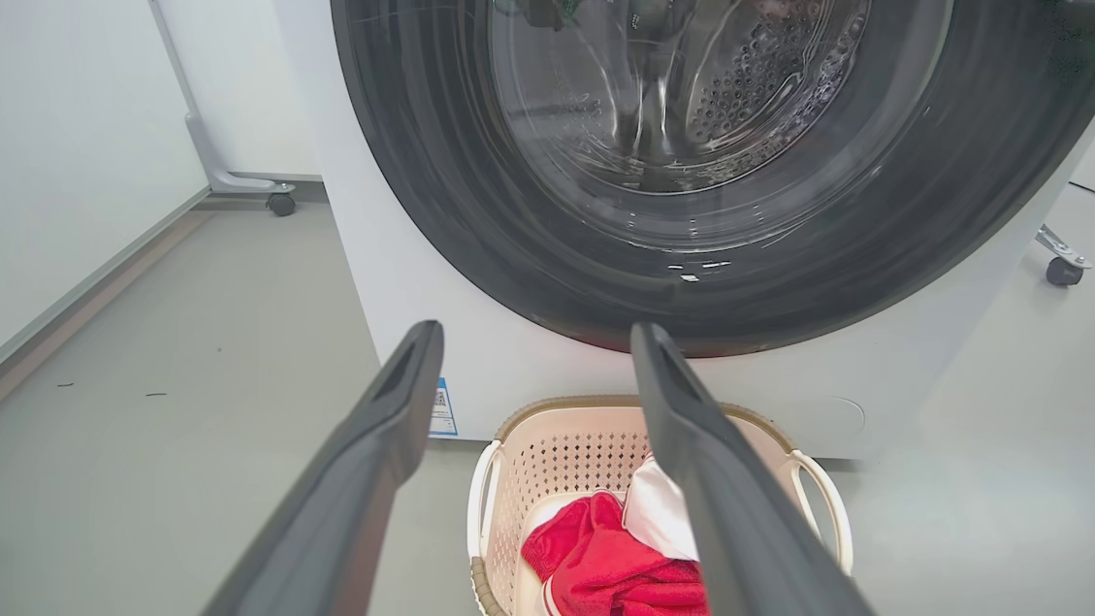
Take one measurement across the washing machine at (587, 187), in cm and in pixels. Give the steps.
Real span ≈ 56.5 cm
Edge pixels: (327, 187), (1061, 187)
Span in the image = 1061 − 327 = 734 px
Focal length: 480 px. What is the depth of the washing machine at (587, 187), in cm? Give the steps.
Depth = focal length × real span ÷ span in the image = 480 × 56.5 ÷ 734 = 36.9 cm
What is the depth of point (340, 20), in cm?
29.5
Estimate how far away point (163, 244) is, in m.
0.998
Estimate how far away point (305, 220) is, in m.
1.086
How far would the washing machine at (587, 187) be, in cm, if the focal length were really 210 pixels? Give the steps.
Depth = focal length × real span ÷ span in the image = 210 × 56.5 ÷ 734 = 16.2 cm
